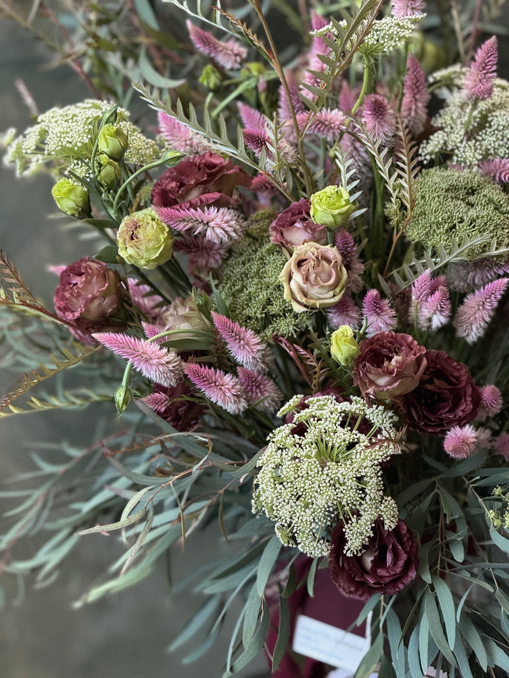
Input: For this image, determine the depth of the dusty pink rose-like bloom at (x=199, y=182). Roughly is fine.
Output: The distance from the camera to the dusty pink rose-like bloom at (x=199, y=182) is 598 mm.
Input: If I'm looking through this camera, how far away is the pale pink feathery plume at (x=145, y=357)? Roughly is fine.
Output: From where the picture was taken, the pale pink feathery plume at (x=145, y=357) is about 557 mm away.
Input: Give an estimate of the distance between the yellow-green flower bud at (x=144, y=239) and the dusty pink rose-like bloom at (x=199, y=182). Roughly is fine.
Output: Measured point to point, the yellow-green flower bud at (x=144, y=239) and the dusty pink rose-like bloom at (x=199, y=182) are 66 mm apart.
Input: Compute the norm of the vector from the pale pink feathery plume at (x=145, y=357) to the white paper tag at (x=330, y=643). Roughly is fine.
Output: The distance of the pale pink feathery plume at (x=145, y=357) from the white paper tag at (x=330, y=643) is about 338 mm.
